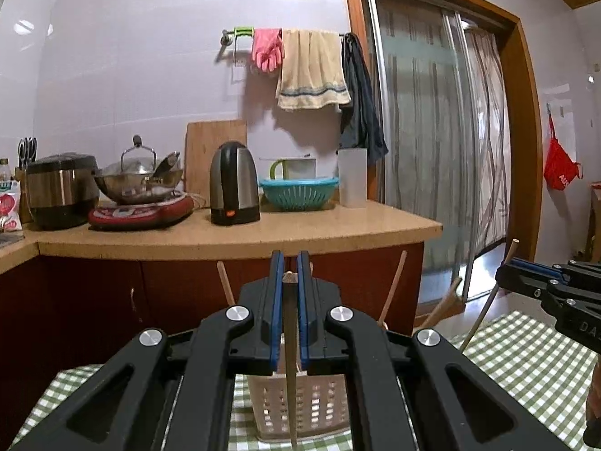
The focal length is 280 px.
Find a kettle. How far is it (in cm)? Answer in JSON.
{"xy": [234, 188], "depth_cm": 74.3}
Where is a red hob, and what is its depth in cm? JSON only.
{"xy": [142, 215], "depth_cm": 68.4}
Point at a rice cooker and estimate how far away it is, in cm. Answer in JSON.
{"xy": [58, 188], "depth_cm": 64.6}
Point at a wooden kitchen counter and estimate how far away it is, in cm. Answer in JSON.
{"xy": [245, 236], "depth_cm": 63.9}
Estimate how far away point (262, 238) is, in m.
0.625
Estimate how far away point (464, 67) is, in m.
1.370
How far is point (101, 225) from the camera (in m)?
0.660
